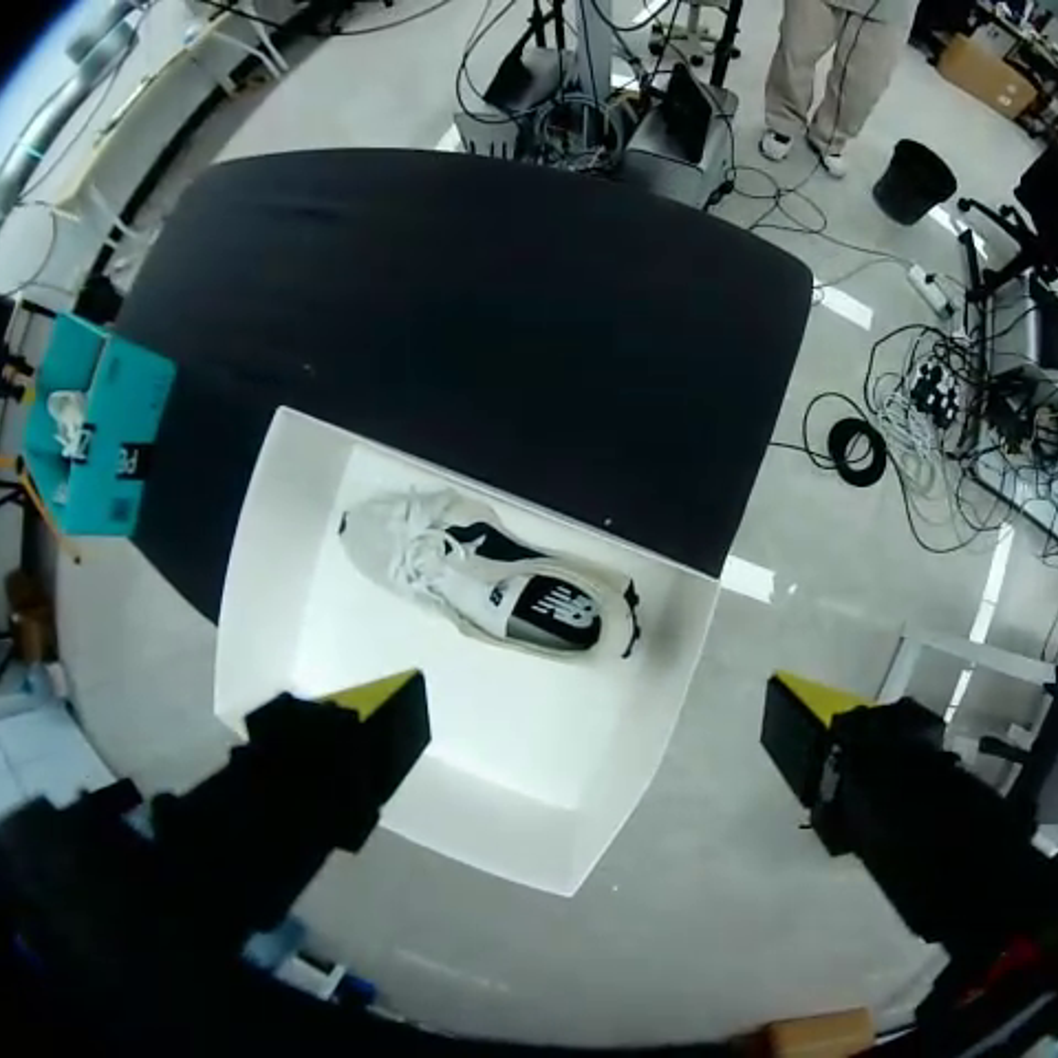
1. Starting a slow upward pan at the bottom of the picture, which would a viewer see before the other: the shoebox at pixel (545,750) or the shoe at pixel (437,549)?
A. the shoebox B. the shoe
A
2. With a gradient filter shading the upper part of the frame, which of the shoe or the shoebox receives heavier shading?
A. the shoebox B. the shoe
B
